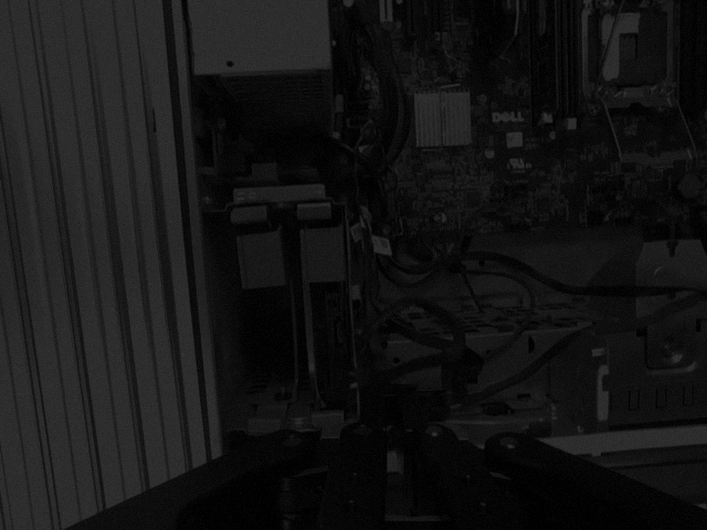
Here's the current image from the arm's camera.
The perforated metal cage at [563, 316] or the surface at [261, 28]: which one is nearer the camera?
The surface at [261, 28]
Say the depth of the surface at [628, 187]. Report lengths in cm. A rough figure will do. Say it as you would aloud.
Thirty-six centimetres
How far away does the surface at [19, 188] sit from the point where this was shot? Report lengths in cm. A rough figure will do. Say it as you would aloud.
Thirty-five centimetres
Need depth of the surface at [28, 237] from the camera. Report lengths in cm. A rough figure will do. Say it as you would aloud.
Thirty-five centimetres
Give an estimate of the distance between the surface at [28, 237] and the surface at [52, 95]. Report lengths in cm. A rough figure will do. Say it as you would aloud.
Twelve centimetres
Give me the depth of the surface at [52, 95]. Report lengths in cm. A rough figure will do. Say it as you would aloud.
Thirty-four centimetres
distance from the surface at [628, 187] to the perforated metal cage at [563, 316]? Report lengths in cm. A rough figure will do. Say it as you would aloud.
Fourteen centimetres
